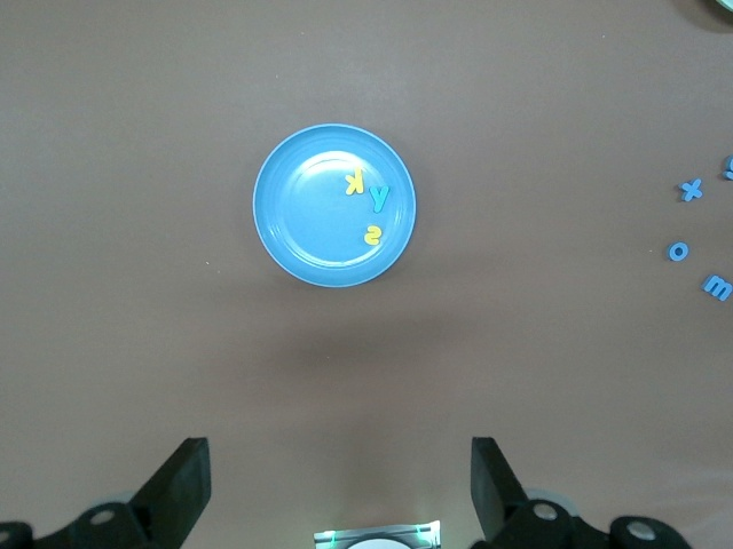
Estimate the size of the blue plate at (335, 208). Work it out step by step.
Actual size: about 19.8 cm
Edges: (334, 124), (334, 286)
Size in pixels = 286 - 124 = 162 px
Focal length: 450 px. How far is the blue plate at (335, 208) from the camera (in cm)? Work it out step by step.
Distance = focal length * actual size / size in pixels = 450 * 19.8 / 162 = 55.0 cm
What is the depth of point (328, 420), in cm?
63.2
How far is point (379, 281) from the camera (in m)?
0.59
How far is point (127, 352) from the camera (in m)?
0.60
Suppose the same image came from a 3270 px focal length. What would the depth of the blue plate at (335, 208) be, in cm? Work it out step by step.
Distance = focal length * actual size / size in pixels = 3270 * 19.8 / 162 = 399.7 cm
